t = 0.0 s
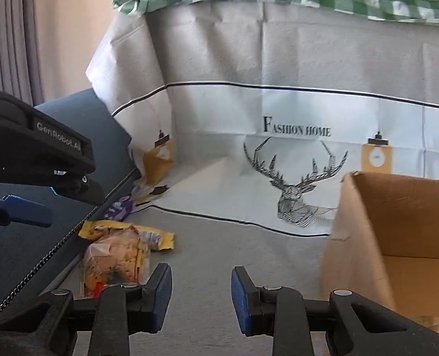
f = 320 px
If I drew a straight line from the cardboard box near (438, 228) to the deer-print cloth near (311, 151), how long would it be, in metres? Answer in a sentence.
The cardboard box near (438, 228) and the deer-print cloth near (311, 151) sit about 0.294 meters from each other.
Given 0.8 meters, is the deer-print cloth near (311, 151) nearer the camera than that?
yes
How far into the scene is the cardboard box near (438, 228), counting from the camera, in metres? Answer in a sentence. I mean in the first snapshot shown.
The cardboard box near (438, 228) has a depth from the camera of 0.310 meters.
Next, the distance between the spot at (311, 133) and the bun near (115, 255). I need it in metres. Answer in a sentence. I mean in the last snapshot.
The distance separating the spot at (311, 133) and the bun near (115, 255) is roughly 0.406 meters.
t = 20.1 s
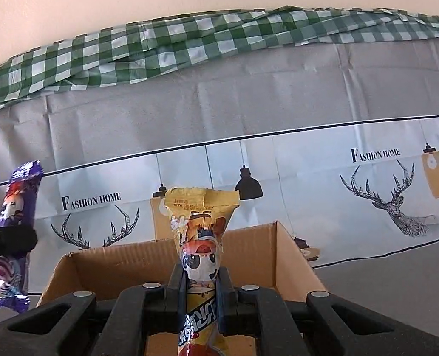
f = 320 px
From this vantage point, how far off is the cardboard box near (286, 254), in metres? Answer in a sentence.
The distance from the camera to the cardboard box near (286, 254) is 0.362 meters.
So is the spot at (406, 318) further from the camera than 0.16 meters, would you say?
yes
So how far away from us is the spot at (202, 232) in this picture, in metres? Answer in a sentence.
Looking through the camera, the spot at (202, 232) is about 0.131 meters away.
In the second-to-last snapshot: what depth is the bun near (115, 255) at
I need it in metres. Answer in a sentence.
The distance between the lens and the bun near (115, 255) is 0.326 meters.
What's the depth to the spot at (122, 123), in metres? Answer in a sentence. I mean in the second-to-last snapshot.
The spot at (122, 123) has a depth from the camera of 0.472 meters.
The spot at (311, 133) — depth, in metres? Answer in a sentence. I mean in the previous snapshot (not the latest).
The spot at (311, 133) has a depth from the camera of 0.565 meters.
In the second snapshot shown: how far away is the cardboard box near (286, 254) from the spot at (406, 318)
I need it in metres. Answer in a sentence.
From the spot at (406, 318) to the cardboard box near (286, 254) it is 0.202 meters.
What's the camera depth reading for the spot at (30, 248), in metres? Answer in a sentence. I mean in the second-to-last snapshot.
Seen from the camera, the spot at (30, 248) lies at a depth of 0.286 meters.
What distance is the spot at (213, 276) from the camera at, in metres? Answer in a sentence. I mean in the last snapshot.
The camera sees the spot at (213, 276) at a depth of 0.119 meters.
